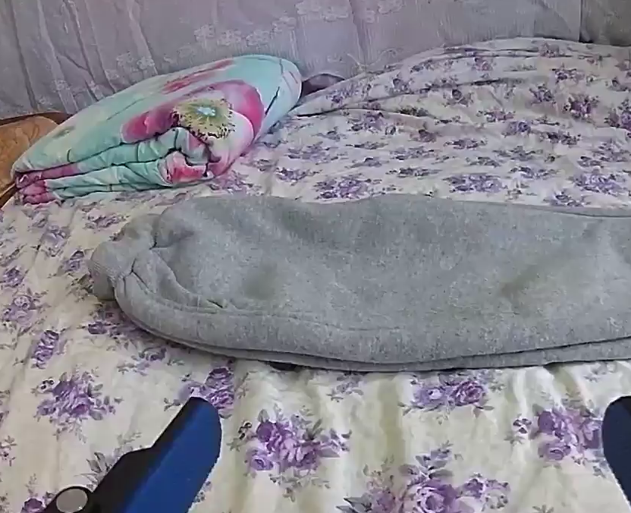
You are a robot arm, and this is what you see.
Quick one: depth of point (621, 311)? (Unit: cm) It's about 27 centimeters away.
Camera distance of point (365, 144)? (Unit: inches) That's 29 inches.
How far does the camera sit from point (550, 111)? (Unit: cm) 70 centimeters.
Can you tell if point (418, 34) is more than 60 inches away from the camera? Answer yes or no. no
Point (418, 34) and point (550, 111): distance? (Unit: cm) 31 centimeters or so.
